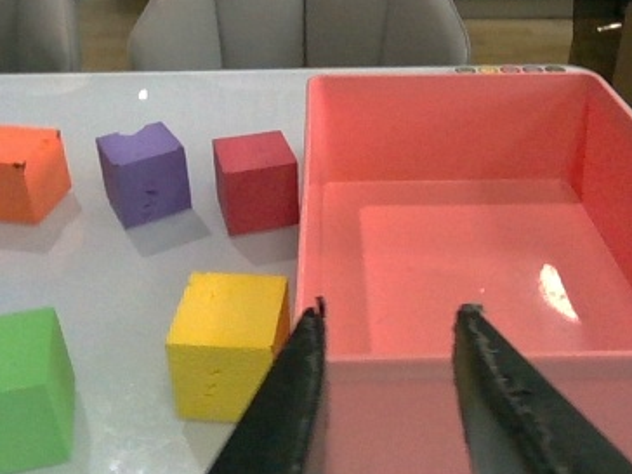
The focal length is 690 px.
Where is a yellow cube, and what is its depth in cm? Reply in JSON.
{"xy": [228, 332], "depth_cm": 38.2}
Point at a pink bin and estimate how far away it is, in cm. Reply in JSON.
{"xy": [514, 193], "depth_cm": 60.6}
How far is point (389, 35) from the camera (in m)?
1.016
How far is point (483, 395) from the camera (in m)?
0.083
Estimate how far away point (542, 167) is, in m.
0.617
